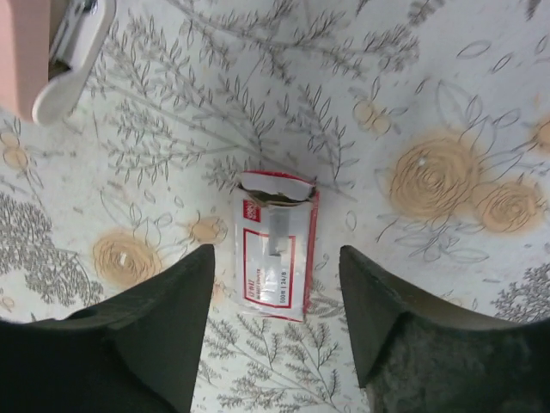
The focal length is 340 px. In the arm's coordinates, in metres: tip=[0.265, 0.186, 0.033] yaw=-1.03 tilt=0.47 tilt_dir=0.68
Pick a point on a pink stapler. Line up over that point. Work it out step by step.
Pink stapler: pixel (52, 39)
Going straight down, the gripper lands at: (279, 235)
Gap right in the picture ≈ -0.086 m
Gap up in the picture ≈ 0.086 m
Picture right, in the arm's axes = (cos(yaw), sin(yaw)) = (cos(-1.03), sin(-1.03)) = (0.515, -0.857)
Picture up, in the arm's axes = (-sin(yaw), cos(yaw)) = (0.857, 0.515)
Move = gap right × picture right + gap up × picture up = -0.086 × (0.515, -0.857) + 0.086 × (0.857, 0.515) = (0.029, 0.118) m
Goal = tip + move = (0.265, 0.186) + (0.029, 0.118) = (0.294, 0.304) m
Distance to move = √(0.029² + 0.118²) = 0.122 m
Lined up before the move (within 0.02 m)? 0.122 ≥ 0.02, so no
